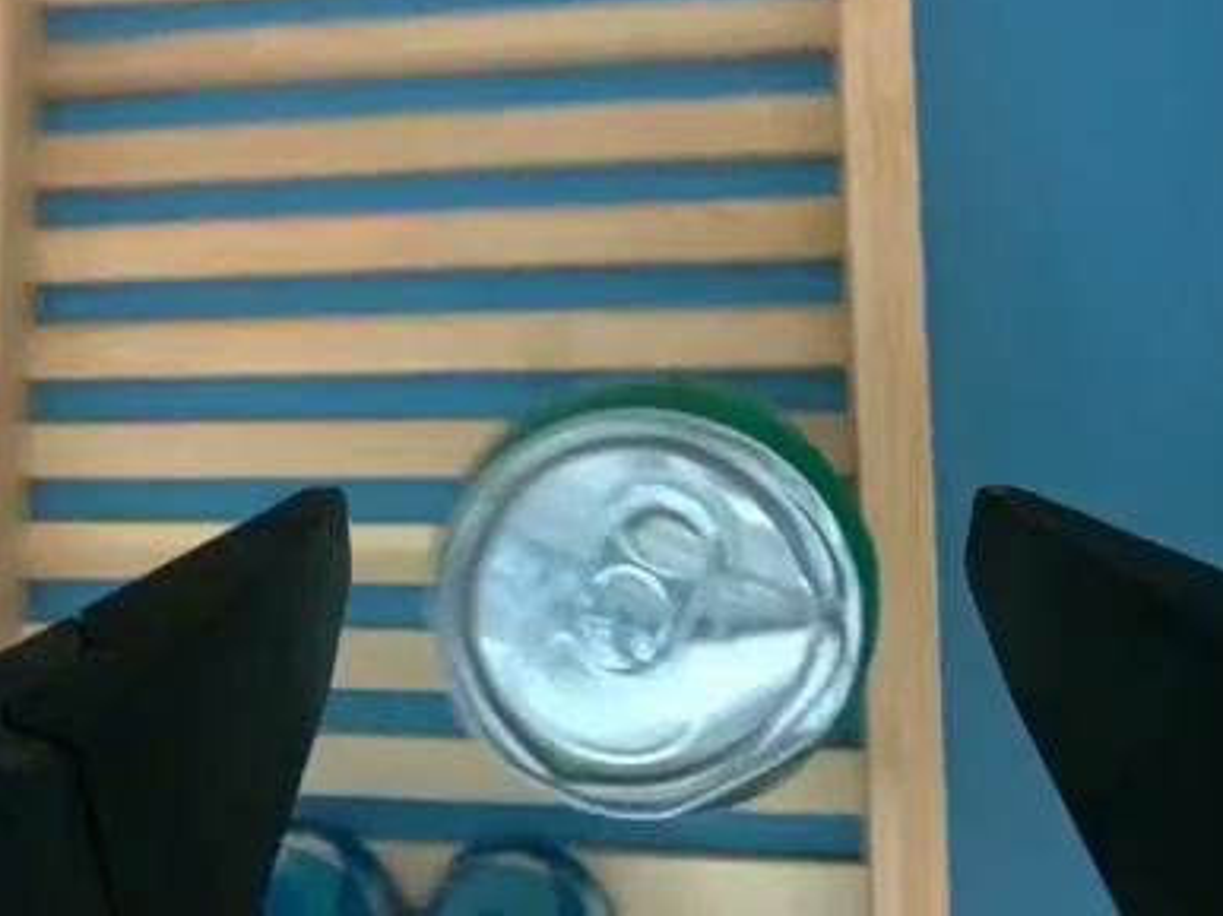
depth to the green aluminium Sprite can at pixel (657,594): 14.3 cm
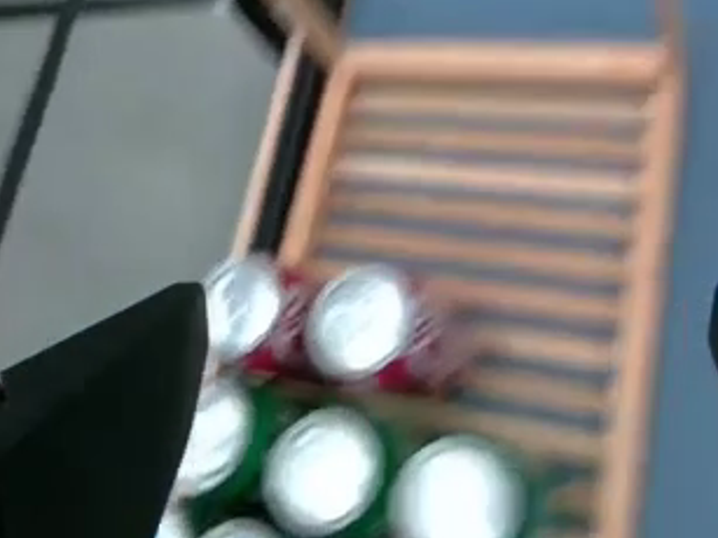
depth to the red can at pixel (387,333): 37.3 cm
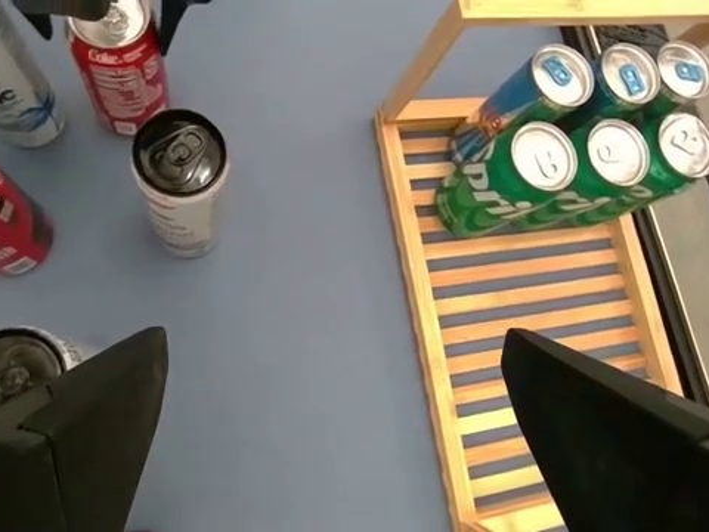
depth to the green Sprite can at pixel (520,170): 34.5 cm
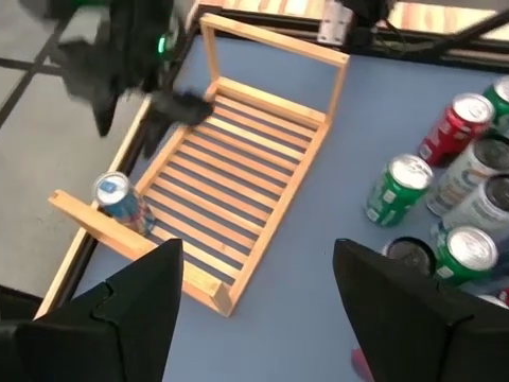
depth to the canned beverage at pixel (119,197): 46.7 cm
